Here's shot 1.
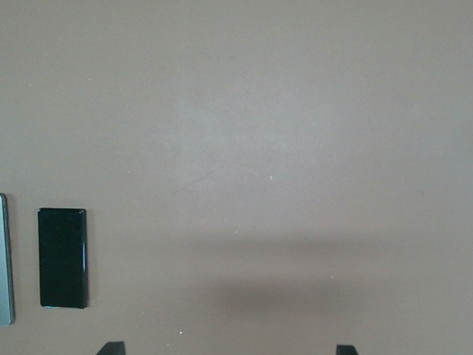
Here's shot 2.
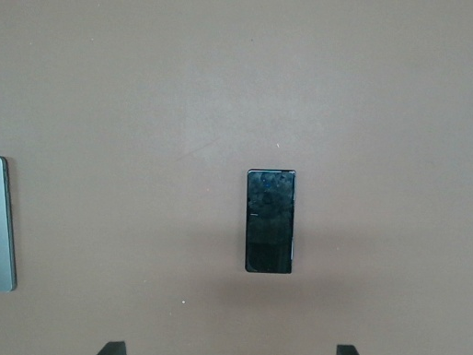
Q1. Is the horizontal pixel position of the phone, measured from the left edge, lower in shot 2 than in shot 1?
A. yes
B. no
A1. B

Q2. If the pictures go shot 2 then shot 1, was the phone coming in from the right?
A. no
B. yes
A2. B

